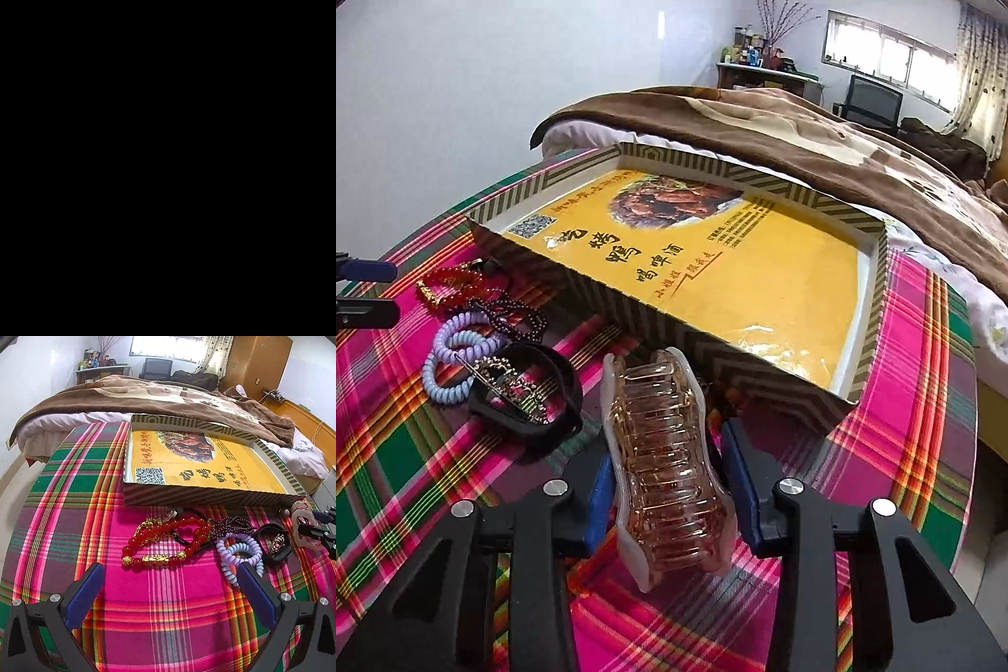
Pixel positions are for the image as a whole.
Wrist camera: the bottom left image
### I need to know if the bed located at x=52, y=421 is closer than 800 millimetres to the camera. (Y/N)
Y

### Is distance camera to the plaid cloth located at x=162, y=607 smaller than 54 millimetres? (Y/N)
N

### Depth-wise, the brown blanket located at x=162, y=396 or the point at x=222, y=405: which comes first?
the brown blanket located at x=162, y=396

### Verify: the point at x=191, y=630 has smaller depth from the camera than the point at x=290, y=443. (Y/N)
Y

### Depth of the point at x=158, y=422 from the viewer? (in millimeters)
approximately 319 millimetres

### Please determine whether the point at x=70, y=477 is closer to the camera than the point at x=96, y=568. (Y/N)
N

